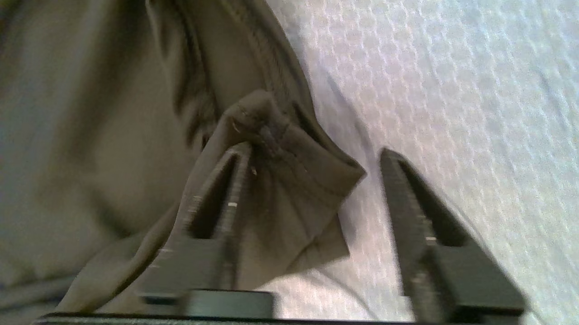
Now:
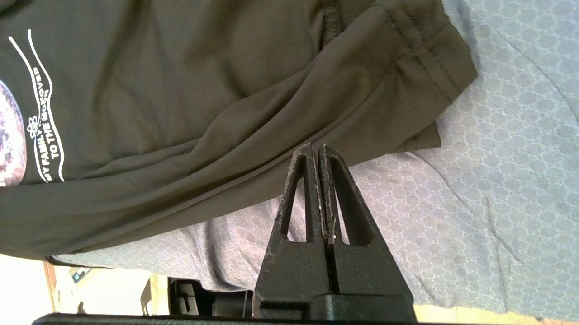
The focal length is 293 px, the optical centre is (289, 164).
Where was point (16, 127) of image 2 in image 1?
out of view
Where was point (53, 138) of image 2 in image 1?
out of view
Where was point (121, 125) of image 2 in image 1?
out of view
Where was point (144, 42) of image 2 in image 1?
out of view
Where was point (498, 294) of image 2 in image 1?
out of view
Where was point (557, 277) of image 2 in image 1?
out of view
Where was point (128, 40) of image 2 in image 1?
out of view
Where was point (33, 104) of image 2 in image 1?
out of view
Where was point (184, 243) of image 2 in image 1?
out of view
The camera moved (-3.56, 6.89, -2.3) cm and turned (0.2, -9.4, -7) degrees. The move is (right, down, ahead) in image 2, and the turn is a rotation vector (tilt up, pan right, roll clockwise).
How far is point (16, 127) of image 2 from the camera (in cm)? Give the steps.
Same point in image 1: out of view, so can't triangulate
Depth ≈ 28.8 cm
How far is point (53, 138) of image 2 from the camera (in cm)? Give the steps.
Same point in image 1: out of view, so can't triangulate
Depth ≈ 27.4 cm
